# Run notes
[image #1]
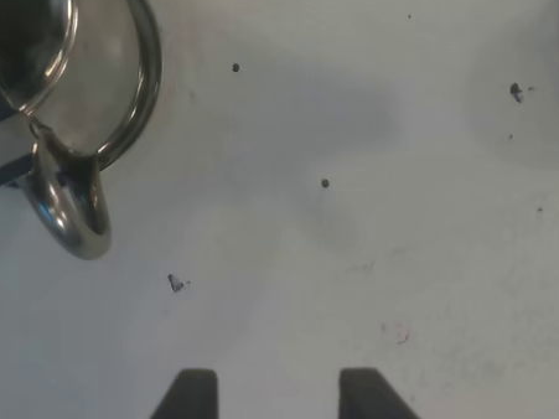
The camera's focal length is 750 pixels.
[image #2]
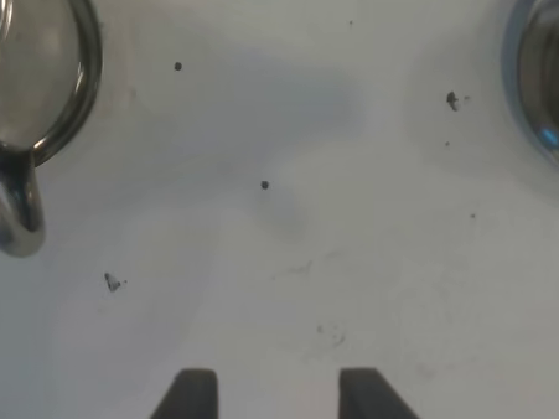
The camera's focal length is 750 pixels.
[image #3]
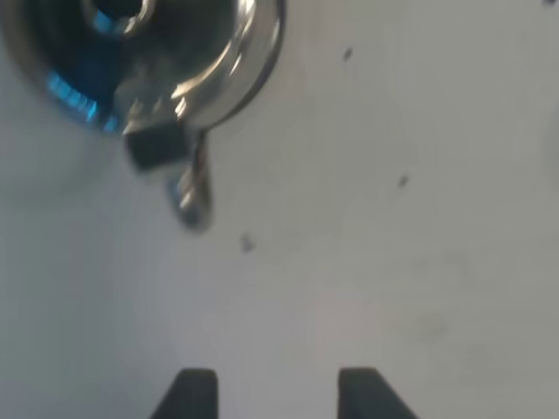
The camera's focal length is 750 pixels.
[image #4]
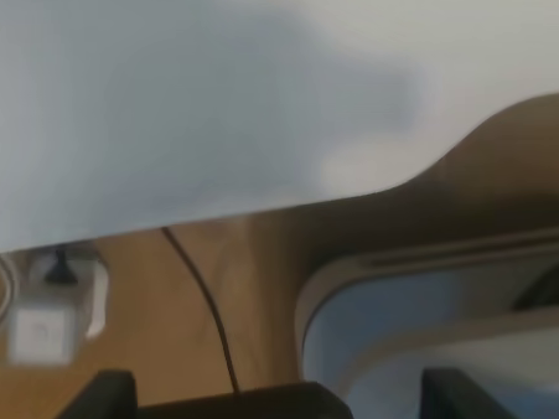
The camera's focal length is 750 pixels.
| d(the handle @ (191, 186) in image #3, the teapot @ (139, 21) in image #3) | 6 cm. |
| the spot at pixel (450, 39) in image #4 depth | 26 cm. |
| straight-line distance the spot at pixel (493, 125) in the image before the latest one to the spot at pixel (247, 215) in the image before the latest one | 11 cm. |
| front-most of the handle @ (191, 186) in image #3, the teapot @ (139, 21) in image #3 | The teapot. |
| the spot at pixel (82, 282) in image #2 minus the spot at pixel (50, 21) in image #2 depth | 5 cm. |
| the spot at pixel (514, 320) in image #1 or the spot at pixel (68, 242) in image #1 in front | The spot at pixel (68, 242) in image #1. |
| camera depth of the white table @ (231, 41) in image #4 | 25 cm. |
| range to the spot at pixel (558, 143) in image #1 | 29 cm. |
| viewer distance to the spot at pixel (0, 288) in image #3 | 32 cm. |
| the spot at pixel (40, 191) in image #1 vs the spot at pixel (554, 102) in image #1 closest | The spot at pixel (40, 191) in image #1. |
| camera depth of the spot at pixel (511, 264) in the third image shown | 32 cm. |
